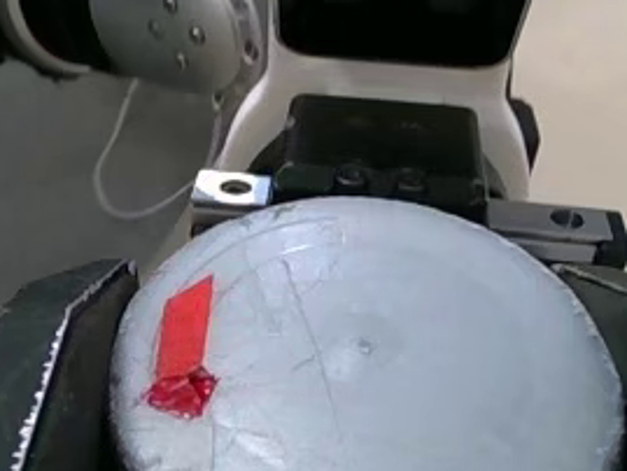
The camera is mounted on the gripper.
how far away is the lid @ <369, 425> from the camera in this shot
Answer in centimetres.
approx. 7.7 centimetres
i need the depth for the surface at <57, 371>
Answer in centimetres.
approx. 7.0 centimetres
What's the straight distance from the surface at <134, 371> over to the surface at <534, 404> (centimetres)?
approx. 3.5 centimetres
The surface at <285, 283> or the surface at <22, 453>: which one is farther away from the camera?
the surface at <285, 283>
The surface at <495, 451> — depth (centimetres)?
approx. 7.7 centimetres
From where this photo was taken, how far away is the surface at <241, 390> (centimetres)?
approx. 7.9 centimetres
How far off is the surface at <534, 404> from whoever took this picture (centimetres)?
approx. 8.0 centimetres
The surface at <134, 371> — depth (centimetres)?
approx. 8.0 centimetres
